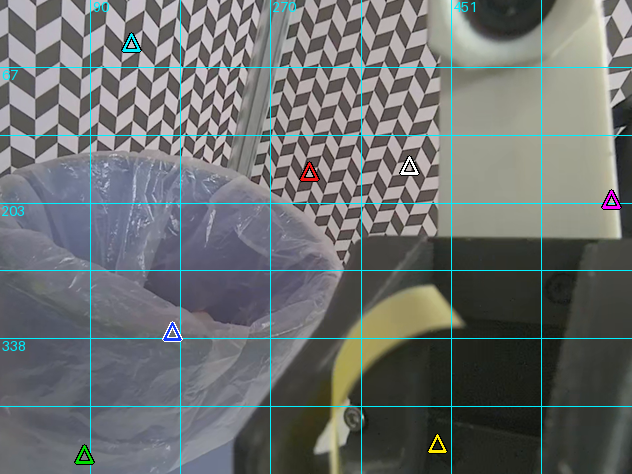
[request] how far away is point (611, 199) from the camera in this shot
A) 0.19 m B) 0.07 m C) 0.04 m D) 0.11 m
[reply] D)
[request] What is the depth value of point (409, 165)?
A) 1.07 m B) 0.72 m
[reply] B)
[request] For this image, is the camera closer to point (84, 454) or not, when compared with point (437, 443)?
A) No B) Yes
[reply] A)
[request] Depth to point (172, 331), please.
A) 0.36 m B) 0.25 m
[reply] B)
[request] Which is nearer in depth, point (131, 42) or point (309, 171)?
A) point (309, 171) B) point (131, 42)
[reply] B)
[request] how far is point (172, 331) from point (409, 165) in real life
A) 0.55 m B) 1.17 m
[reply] A)
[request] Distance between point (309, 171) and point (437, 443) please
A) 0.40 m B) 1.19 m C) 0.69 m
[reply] C)
